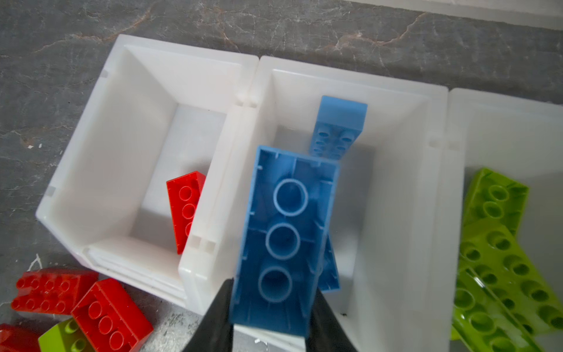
Question: How do the point at column 495, row 78 and the point at column 363, row 252 compare, which is closer to the camera?
Answer: The point at column 363, row 252

Question: Next: the point at column 323, row 329 or the point at column 351, row 324, which is closer to the camera?
Answer: The point at column 323, row 329

Question: Which of the point at column 422, row 245 or the point at column 489, row 131 is the shorter distance from the camera?
Answer: The point at column 422, row 245

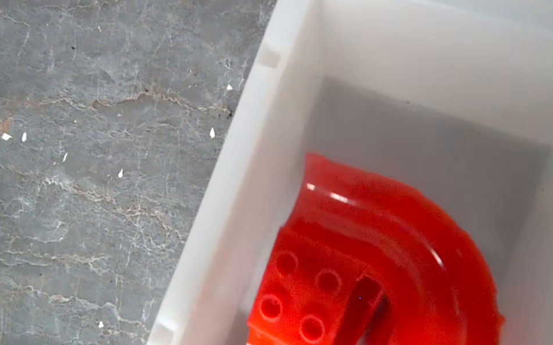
Question: How do the point at column 166, row 323 and the point at column 397, row 71 compare, which is closer to the camera?
Answer: The point at column 166, row 323

Question: Next: the point at column 164, row 324 or the point at column 36, row 302, which is closer to the camera?
Answer: The point at column 164, row 324

Question: Which of the point at column 225, row 256 or the point at column 28, row 34 is the shorter distance from the camera?
Answer: The point at column 225, row 256

